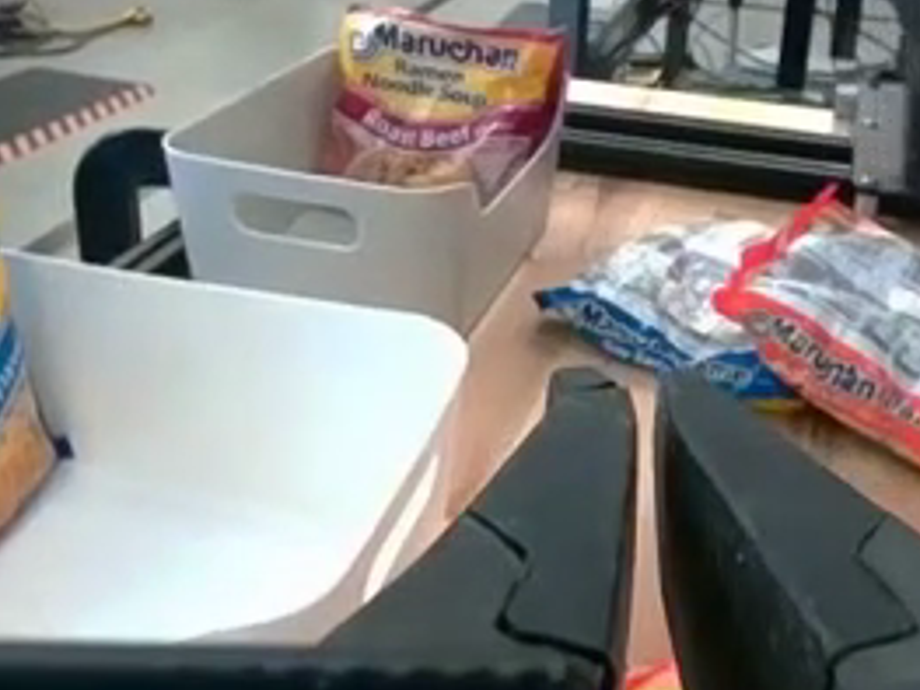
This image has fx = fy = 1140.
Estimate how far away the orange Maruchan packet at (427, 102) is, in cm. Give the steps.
Real size ~ 11.6 cm
Edge pixels: (342, 89), (553, 122)
Size in the image = sqrt((553 - 342)**2 + (122 - 89)**2) = 214 px
Distance from the camera = focal length * real size / size in the image = 1140 * 11.6 / 214 = 61.8 cm
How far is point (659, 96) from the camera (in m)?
0.814
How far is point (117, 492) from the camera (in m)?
0.383
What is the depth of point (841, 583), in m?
0.066
